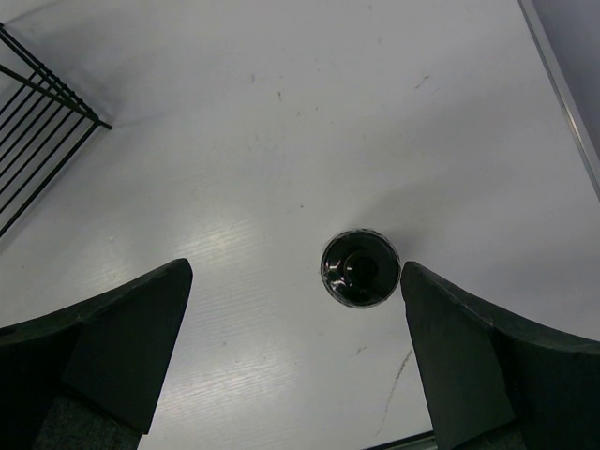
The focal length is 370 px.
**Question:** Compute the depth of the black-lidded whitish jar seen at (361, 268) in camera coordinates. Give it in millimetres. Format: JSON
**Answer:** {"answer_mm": 258}

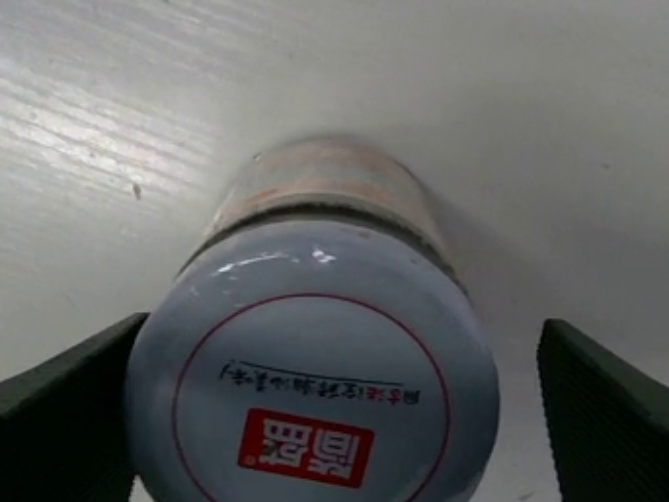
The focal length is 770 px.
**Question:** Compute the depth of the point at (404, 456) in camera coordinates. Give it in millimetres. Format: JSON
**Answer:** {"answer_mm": 123}

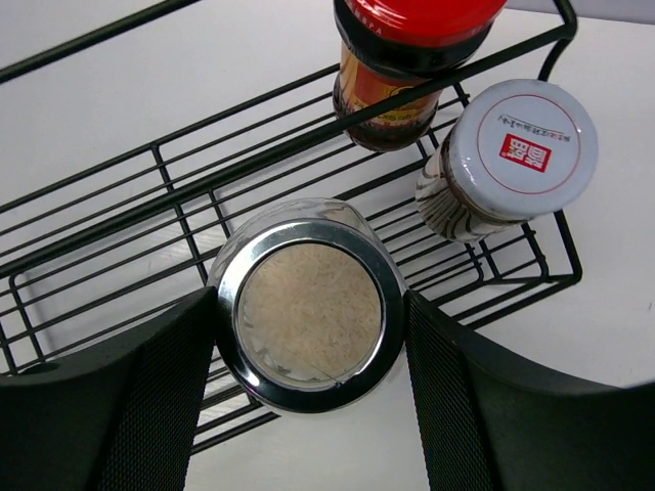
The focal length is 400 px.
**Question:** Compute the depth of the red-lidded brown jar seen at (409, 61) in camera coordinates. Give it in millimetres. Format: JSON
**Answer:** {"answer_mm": 152}

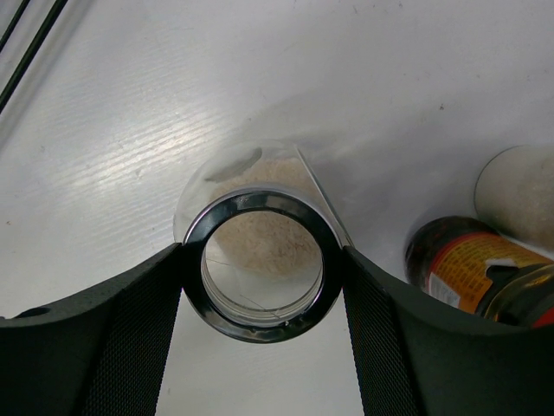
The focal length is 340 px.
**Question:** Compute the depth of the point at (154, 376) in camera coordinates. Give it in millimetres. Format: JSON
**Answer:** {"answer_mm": 113}

